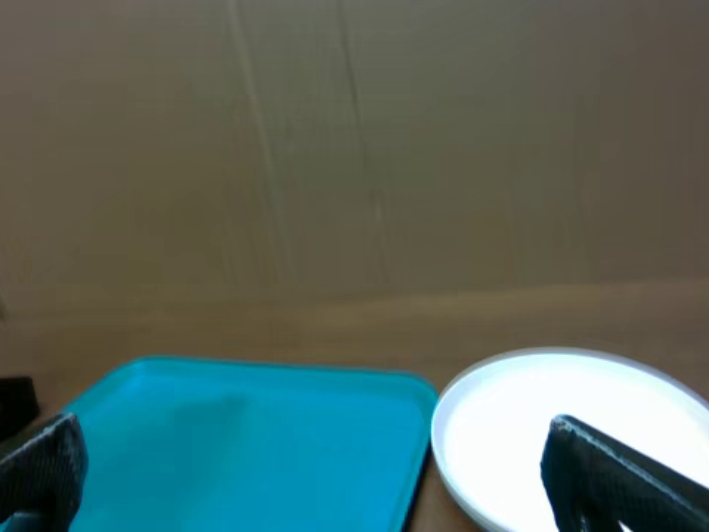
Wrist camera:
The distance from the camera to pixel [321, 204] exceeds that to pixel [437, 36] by 11.5 cm.
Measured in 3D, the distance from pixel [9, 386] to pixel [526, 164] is 67.3 cm.
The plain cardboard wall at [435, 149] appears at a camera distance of 59.1 cm.
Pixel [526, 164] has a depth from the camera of 56.7 cm.
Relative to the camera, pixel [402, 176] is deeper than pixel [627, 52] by 11.3 cm.
